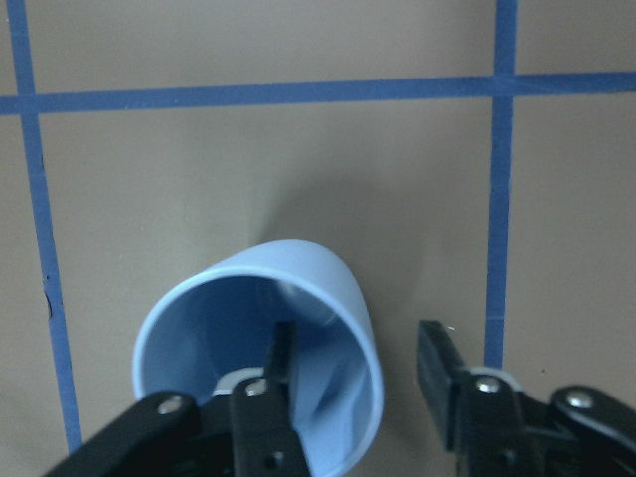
[INFO] the surface at 59,146 ↔ the surface at 58,360 distance (meters): 0.115
[INFO] viewer distance to the surface at 6,31 (meters): 0.228
[INFO] closer to camera (the surface at 239,353 vs the surface at 338,306): surface at 338,306
